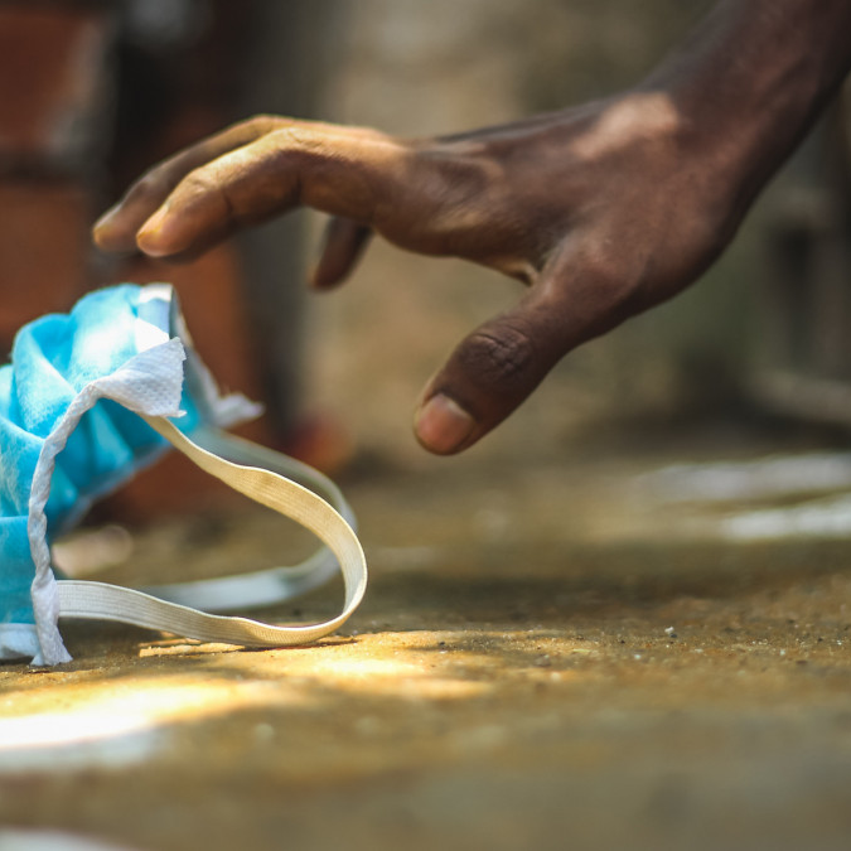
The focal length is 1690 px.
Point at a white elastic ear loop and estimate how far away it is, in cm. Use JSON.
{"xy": [226, 625], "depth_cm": 42.5}
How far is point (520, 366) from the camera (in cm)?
45.3
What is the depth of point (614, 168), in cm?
48.1
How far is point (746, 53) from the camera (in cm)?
50.1
